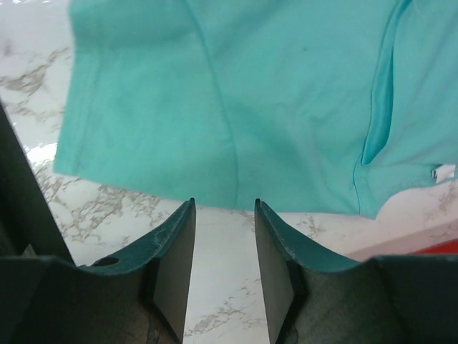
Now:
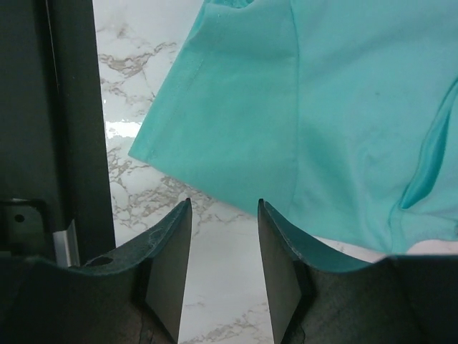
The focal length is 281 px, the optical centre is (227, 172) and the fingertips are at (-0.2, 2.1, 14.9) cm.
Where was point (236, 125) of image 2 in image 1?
[158, 119]
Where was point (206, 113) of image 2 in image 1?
[122, 113]
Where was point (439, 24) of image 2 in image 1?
out of view
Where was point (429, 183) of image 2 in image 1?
[386, 132]
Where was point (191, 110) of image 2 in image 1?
[106, 113]
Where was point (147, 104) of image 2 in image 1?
[59, 118]
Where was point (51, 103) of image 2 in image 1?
out of view
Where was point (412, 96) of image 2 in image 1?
[345, 42]
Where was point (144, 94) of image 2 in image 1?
[53, 108]
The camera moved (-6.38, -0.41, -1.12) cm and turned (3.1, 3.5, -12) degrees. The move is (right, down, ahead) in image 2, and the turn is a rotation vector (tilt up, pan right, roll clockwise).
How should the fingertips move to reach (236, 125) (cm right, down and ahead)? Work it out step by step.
In image 1: (158, 119)
Lens distortion: small
Without the rotation = (158, 119) rotated by (-3.1, -3.5, 12) degrees = (152, 119)
Disparity in x = 152 - 236 = -84 px
Pixels from centre = 152 - 227 = -75 px
Depth = (focal length · move right - pixels from centre · move ahead) / disparity = (281 · (-6.38) - (-75) · (-1.12)) / (-84) = (-1792.78 - 84) / (-84) = -1876.78 / (-84) = 22.3 cm
Right of the camera = (x - centre x) · depth / focal length = (236 - 227) · 22.3 / 281 = 0.7 cm
Down from the camera = (y - centre y) · depth / focal length = (125 - 172) · 22.3 / 281 = -3.7 cm
Offset = (right, down, depth) - fingertips = (0.7, -3.7, 22.3) - (-0.2, 2.1, 14.9) = (0.9, -5.8, 7.4) cm
If I closed now, would that point be between the fingertips? no
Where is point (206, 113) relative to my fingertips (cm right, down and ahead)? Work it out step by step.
In image 1: (122, 113)
Lens distortion: small
Without the rotation = (122, 113) rotated by (-3.1, -3.5, 12) degrees = (117, 105)
Disparity in x = 117 - 206 = -89 px
Pixels from centre = 117 - 227 = -110 px
Depth = (focal length · move right - pixels from centre · move ahead) / disparity = (281 · (-6.38) - (-110) · (-1.12)) / (-89) = (-1792.78 - 123.2) / (-89) = -1915.98 / (-89) = 21.5 cm
Right of the camera = (x - centre x) · depth / focal length = (206 - 227) · 21.5 / 281 = -1.6 cm
Down from the camera = (y - centre y) · depth / focal length = (113 - 172) · 21.5 / 281 = -4.5 cm
Offset = (right, down, depth) - fingertips = (-1.6, -4.5, 21.5) - (-0.2, 2.1, 14.9) = (-1.4, -6.6, 6.6) cm
If I closed now, would that point be between the fingertips? no
